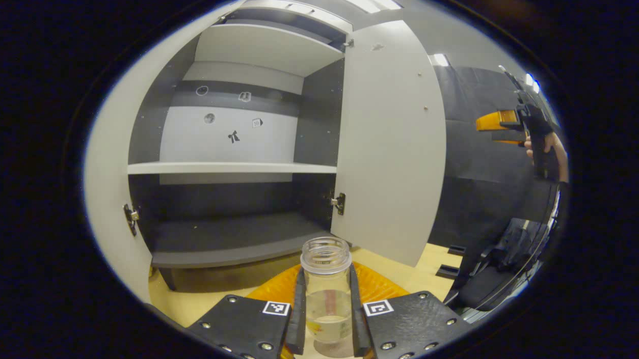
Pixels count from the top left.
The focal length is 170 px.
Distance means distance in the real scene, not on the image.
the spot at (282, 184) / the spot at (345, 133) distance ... 34 cm
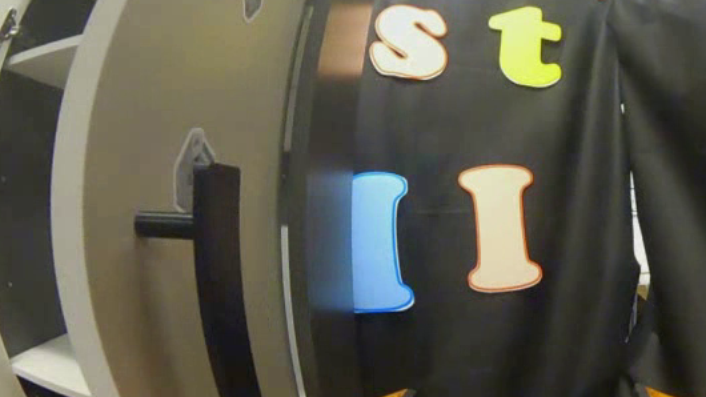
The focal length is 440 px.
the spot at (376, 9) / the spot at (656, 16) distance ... 67 cm
